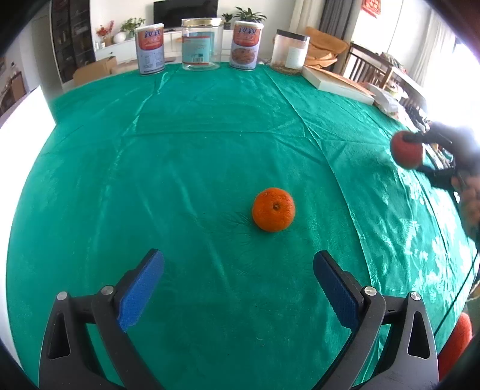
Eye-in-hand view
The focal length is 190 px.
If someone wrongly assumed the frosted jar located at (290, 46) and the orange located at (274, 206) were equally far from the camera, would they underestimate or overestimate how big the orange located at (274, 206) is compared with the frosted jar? Overestimate
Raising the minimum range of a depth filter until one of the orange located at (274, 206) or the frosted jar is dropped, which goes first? The orange
